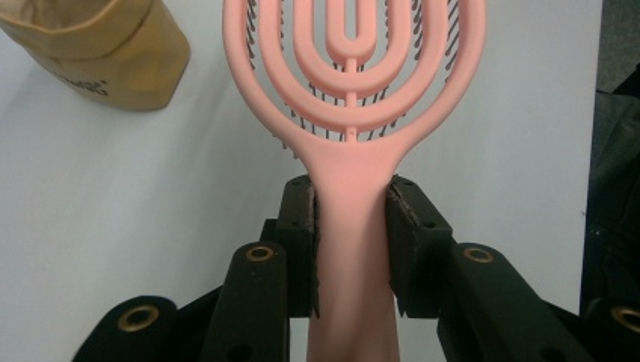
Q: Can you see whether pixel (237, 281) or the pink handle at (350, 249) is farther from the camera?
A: The pink handle at (350, 249).
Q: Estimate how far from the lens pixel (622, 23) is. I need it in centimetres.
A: About 102.4 cm.
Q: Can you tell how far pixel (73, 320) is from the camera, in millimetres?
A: About 187 mm.
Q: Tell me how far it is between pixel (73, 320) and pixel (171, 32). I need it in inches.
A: About 7.0 in.
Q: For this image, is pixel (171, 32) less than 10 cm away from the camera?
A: No.
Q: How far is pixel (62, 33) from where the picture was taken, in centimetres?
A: About 14.9 cm.
